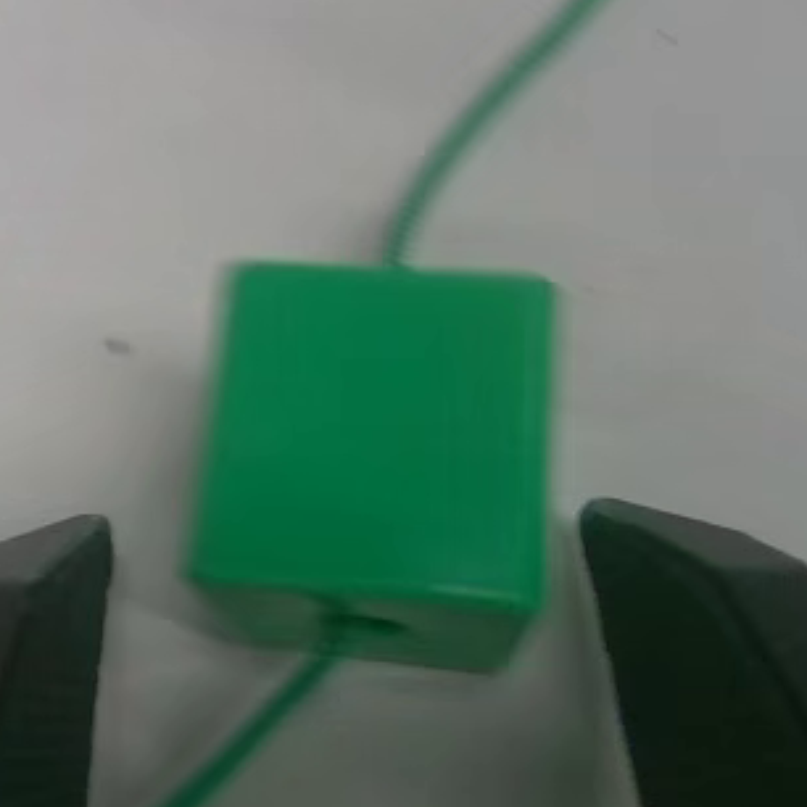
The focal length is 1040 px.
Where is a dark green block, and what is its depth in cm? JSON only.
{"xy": [378, 460], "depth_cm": 8.5}
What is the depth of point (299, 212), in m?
0.119
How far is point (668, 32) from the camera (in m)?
0.117
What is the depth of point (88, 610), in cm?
8.6
